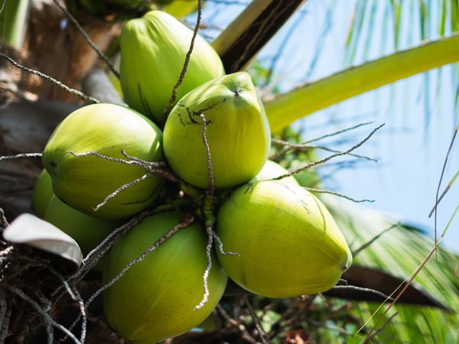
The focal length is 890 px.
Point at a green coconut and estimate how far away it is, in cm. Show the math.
Pixel: (281, 241)
Endpoints: (221, 207), (340, 274)
Apparent size = sqrt((340 - 221)^2 + (274 - 207)^2) = 137 px
True size ≈ 22.0 cm
Distance from the camera = focal length * true size / apparent size = 890 * 22.0 / 137 = 142.9 cm
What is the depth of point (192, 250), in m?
1.469
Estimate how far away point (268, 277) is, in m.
1.419
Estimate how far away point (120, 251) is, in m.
1.503
